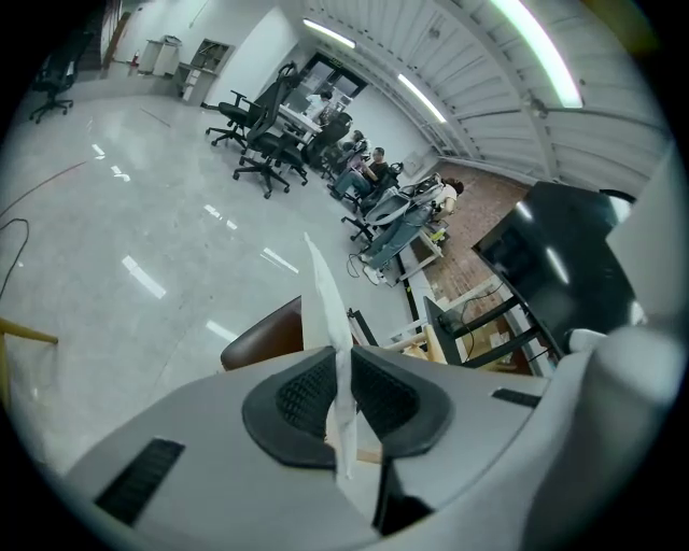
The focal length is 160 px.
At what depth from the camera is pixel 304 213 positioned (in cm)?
168.1

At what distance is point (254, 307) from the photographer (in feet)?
2.527

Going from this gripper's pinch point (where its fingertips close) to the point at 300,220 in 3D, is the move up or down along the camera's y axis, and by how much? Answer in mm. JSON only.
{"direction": "up", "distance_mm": 574}

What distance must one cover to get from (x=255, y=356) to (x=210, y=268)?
2.176 ft

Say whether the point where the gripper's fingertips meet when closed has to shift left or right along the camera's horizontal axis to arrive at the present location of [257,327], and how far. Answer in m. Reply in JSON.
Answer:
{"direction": "left", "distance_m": 0.216}

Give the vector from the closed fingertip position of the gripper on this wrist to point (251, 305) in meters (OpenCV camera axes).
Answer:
(-0.477, 0.119, 0.653)

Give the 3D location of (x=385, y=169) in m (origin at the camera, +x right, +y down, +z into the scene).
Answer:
(0.748, -1.773, 2.490)

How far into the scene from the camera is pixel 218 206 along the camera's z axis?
3.095 feet

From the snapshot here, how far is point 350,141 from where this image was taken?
2.626m

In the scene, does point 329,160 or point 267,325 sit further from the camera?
point 329,160

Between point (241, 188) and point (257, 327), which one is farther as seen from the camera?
point (241, 188)

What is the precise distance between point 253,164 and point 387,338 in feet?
7.119

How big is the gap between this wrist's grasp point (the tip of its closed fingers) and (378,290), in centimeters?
175.2

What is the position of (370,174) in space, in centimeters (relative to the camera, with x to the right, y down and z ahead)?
(48.1, -165.5, 250.8)

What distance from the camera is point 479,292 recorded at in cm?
96.1

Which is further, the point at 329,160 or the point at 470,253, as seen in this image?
the point at 329,160

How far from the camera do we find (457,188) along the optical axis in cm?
140.3

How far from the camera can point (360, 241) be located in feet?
7.411

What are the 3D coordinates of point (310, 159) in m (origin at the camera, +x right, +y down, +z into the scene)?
(-0.406, -1.422, 1.801)

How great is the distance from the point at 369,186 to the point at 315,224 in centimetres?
153.5

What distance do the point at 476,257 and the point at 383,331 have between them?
157.1 centimetres

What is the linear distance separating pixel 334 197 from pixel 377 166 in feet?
3.176

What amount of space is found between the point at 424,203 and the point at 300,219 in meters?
1.200

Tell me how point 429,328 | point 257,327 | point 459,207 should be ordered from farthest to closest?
1. point 459,207
2. point 429,328
3. point 257,327

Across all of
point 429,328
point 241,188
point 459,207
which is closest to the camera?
point 429,328

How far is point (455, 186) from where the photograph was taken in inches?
55.01

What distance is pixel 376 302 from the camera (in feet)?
5.317
